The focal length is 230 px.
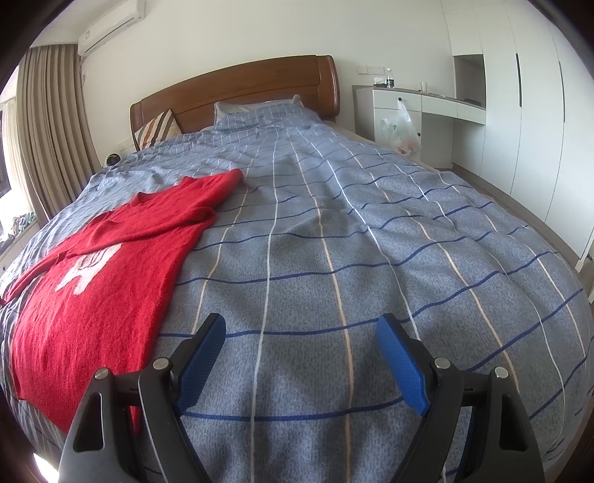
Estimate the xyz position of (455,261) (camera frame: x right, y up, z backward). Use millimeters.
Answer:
(117, -4, -143)

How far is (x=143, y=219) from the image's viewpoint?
0.945 ft

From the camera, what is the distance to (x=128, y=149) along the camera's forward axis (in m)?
1.59

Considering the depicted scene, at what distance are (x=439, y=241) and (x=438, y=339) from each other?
0.289 feet

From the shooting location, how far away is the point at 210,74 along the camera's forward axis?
1297 millimetres

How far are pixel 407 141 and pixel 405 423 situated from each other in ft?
5.76

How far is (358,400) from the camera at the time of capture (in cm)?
9.4

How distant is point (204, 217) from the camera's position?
0.845 ft

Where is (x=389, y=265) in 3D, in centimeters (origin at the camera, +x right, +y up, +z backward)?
(7.1, -0.7, -17.1)

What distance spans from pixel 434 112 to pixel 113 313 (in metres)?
2.00

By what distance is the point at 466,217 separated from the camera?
194 millimetres

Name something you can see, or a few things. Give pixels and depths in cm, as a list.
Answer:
- bed [371, 230]: 20.7 cm
- headboard [238, 93]: 140.7 cm

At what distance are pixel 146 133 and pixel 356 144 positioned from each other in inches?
73.08

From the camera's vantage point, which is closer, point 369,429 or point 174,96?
point 369,429

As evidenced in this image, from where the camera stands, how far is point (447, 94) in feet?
4.96

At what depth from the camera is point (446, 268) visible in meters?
0.14

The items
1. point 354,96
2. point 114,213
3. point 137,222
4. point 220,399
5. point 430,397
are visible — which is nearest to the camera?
point 430,397
